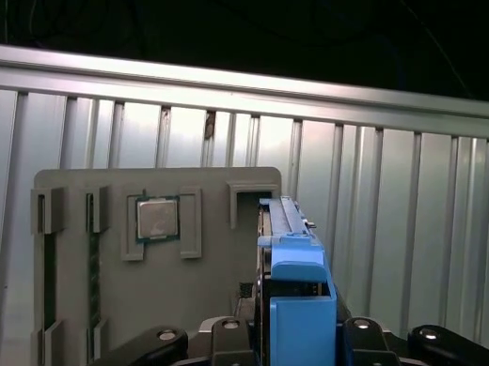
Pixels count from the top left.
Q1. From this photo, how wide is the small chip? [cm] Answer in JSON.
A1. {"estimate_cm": 3.2}

